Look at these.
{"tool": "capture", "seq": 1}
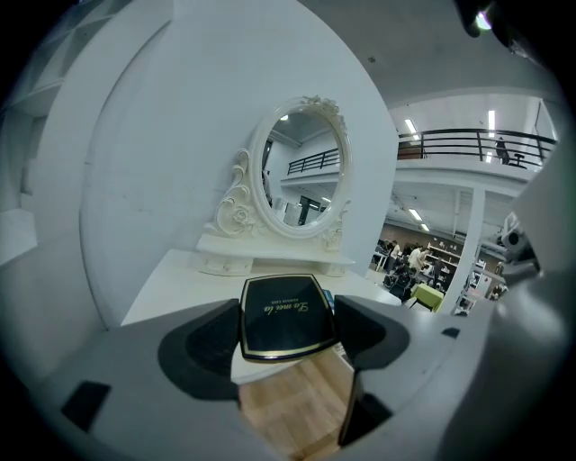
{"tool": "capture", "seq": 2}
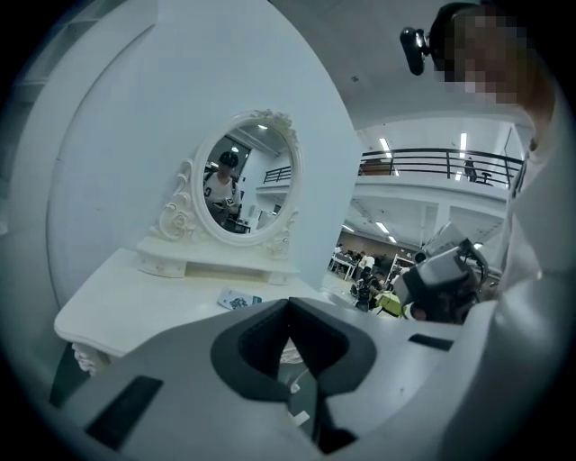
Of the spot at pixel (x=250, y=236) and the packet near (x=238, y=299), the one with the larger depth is the spot at pixel (x=250, y=236).
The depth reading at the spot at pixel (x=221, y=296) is 41.9 cm.
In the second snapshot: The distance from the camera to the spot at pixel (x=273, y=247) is 75.5 cm.
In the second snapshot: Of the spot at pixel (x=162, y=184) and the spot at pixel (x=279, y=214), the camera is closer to the spot at pixel (x=162, y=184).
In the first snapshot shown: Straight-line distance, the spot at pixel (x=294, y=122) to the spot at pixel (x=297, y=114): 3.6 cm.
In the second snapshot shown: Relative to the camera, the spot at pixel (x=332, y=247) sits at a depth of 116.0 cm.
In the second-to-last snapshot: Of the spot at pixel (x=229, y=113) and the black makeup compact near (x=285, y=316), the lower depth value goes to the black makeup compact near (x=285, y=316).
